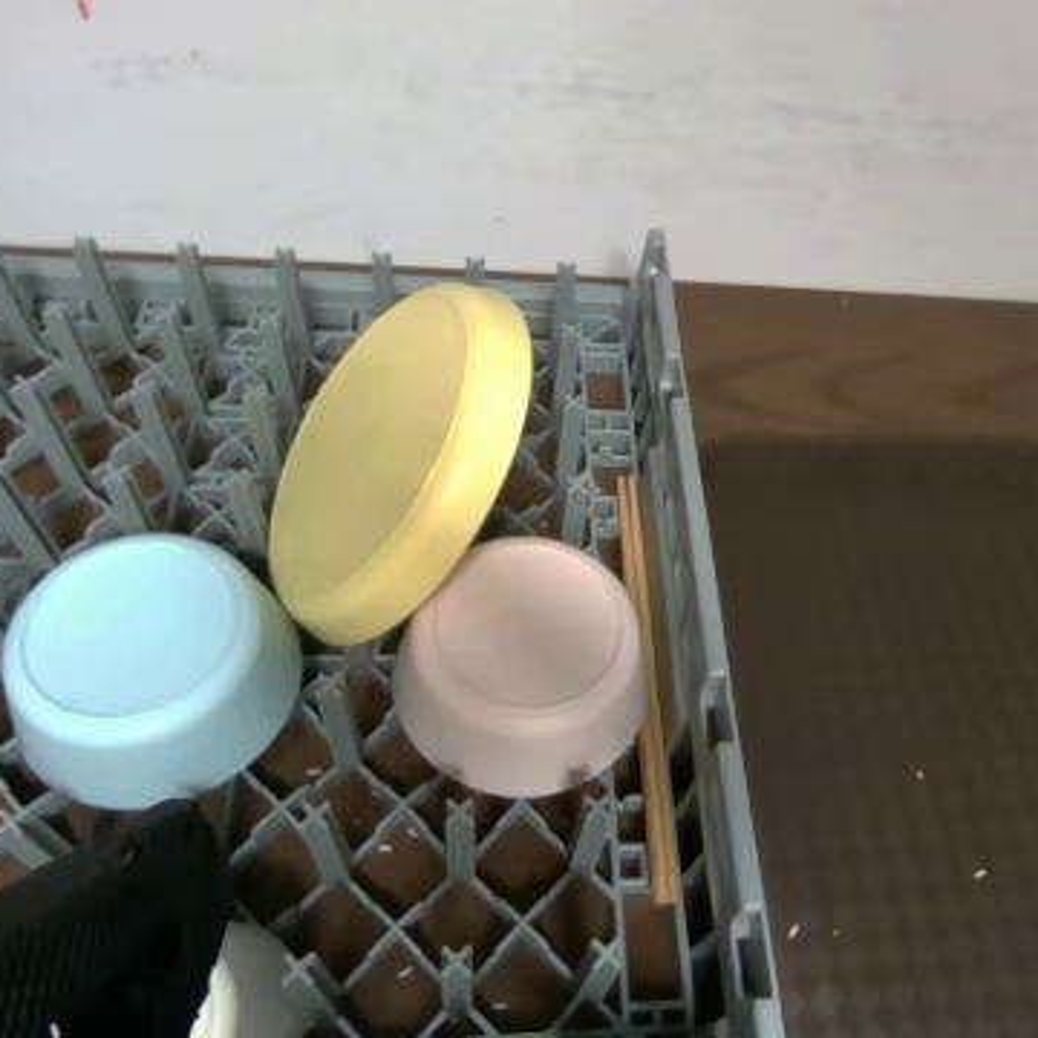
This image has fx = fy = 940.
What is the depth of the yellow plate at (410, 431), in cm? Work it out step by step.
Real span ≈ 16.8 cm
Edge pixels: (312, 634), (483, 291)
Apparent span = √((483 − 312)² + (634 − 291)²) = 383 px
Depth = focal length × real span / apparent span = 940 × 16.8 / 383 = 41.2 cm
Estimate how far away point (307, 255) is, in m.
0.645
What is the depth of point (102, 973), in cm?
7.5
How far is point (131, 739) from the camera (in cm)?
35.7
